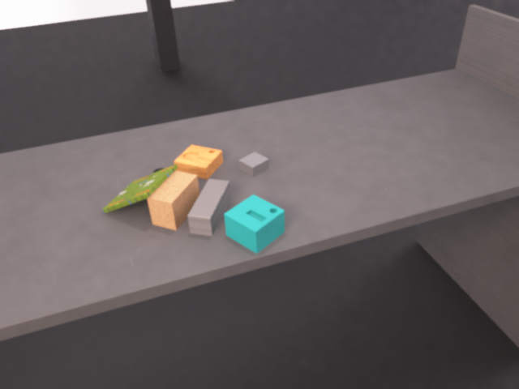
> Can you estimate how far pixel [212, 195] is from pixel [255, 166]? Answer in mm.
~152 mm.
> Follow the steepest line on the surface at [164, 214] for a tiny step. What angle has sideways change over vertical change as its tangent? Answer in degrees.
~0 deg.
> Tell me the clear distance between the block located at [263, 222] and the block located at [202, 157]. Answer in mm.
~164 mm.
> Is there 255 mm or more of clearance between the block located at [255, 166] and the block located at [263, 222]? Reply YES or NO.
NO.
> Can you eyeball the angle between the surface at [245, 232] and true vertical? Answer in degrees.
~0 deg.
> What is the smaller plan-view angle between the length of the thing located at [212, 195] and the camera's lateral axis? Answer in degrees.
~76 deg.
